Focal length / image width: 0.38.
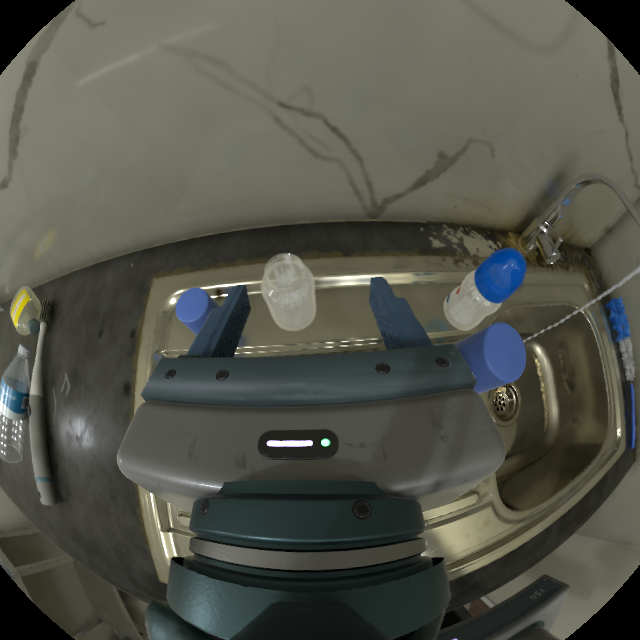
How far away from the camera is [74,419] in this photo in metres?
0.224

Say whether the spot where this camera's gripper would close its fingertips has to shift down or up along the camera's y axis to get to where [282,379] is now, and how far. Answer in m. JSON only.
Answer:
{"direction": "down", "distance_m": 0.036}

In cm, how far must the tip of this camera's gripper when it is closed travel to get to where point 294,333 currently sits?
13.4

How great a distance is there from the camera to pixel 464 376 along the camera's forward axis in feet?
0.215

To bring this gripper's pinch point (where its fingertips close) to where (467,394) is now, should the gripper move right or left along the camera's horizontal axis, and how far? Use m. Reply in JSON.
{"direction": "right", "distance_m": 0.050}

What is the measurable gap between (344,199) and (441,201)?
15.2cm

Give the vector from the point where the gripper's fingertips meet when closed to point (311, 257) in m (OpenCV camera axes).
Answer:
(-0.004, -0.067, 0.159)

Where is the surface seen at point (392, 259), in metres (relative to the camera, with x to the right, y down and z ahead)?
(0.100, -0.084, 0.319)

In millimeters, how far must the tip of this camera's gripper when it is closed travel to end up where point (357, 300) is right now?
154

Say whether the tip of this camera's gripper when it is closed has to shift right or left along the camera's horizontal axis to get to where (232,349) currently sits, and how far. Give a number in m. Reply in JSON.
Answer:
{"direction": "left", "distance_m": 0.040}

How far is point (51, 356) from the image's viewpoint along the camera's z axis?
26.1cm

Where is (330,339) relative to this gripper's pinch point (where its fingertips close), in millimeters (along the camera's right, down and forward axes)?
(20, 41, 124)

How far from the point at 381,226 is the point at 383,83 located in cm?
21.5

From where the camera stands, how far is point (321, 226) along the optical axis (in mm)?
344

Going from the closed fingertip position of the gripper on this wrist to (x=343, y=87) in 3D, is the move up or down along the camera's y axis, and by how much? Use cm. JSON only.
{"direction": "up", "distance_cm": 21.0}

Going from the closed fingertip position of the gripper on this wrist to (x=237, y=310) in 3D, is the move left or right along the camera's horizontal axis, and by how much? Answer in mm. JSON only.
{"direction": "left", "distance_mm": 41}

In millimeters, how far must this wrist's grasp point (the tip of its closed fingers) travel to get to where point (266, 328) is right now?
145

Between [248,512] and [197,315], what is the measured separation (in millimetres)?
219

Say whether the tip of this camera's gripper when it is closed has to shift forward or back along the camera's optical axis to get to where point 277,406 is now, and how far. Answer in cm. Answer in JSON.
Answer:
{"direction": "back", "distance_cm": 9.9}

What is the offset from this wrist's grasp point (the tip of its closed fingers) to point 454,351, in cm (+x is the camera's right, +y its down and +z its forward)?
(5.5, 2.9, -8.7)
